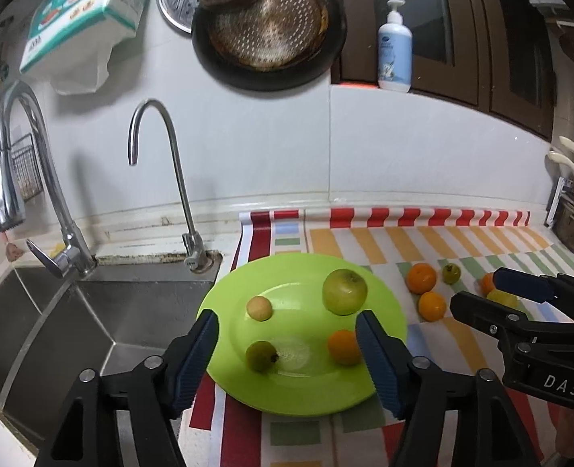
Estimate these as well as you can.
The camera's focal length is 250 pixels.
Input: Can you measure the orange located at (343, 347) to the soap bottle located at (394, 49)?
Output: 44.1 cm.
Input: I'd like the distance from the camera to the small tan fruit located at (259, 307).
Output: 24.7 cm.
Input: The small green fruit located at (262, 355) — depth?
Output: 19.2 cm.
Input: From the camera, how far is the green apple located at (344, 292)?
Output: 23.8 cm.
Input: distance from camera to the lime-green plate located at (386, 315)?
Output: 24.0 cm.
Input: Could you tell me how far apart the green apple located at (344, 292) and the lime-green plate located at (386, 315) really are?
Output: 5.7 cm.
